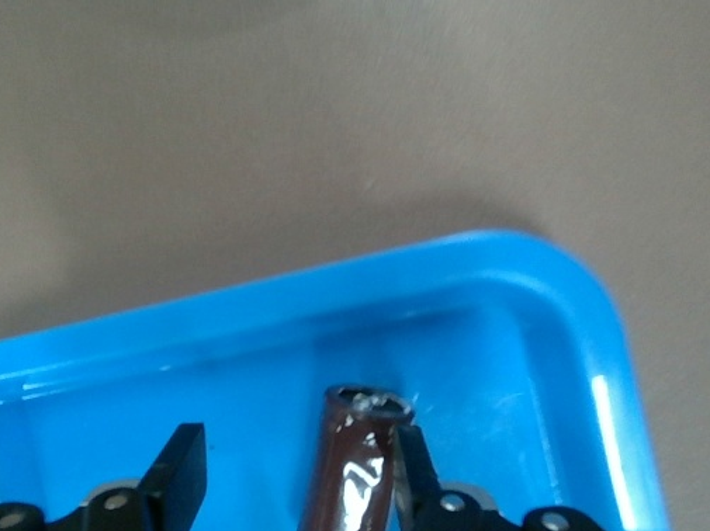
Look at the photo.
Estimate, in the real 3D scene, the distance from the point at 132,361 to the point at 526,231. Roughly is fine. -> 14 centimetres
Estimate, in the real 3D scene, the distance from the capacitor at pixel 356,497 to the tray floor at pixel 89,412. Roughly is fine. -> 11 centimetres
Estimate, in the real 3D scene, the distance from the point at 425,284 to the point at 426,304. Roughly is fine. -> 2 centimetres
Estimate, in the real 3D scene, the distance from the point at 634,524 to the point at 409,291. Roughly is fine. -> 9 centimetres
Depth to the capacitor at pixel 356,497, please. Roughly is fine. -> 16 centimetres
Give the depth of the point at 409,291 relative to the camera. Roughly is fine. -> 15 centimetres
How far back from the lens is the tray floor at pixel 89,412? Roughly is fine. -> 20 centimetres
